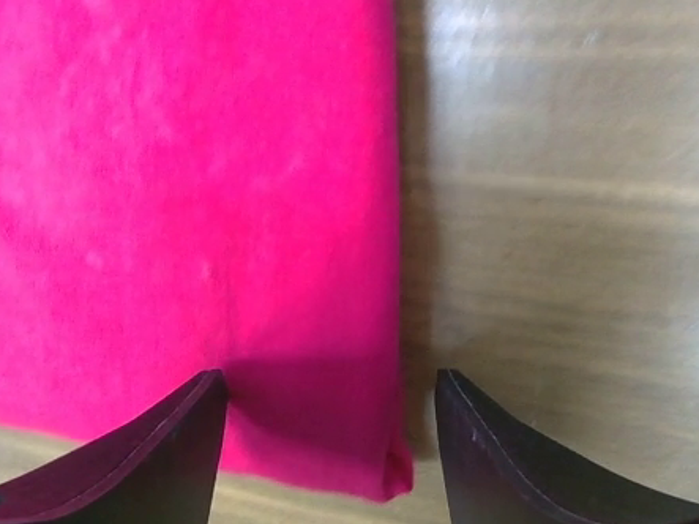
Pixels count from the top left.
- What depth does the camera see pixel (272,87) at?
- Approx. 13.2 centimeters.
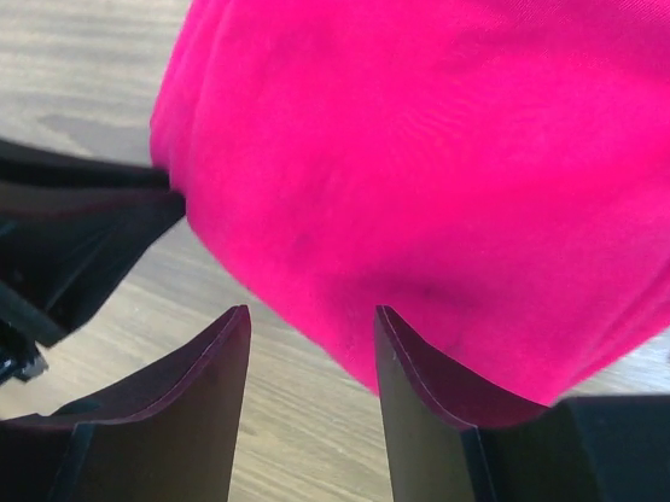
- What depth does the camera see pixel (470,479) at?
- Approx. 5.3 centimeters.
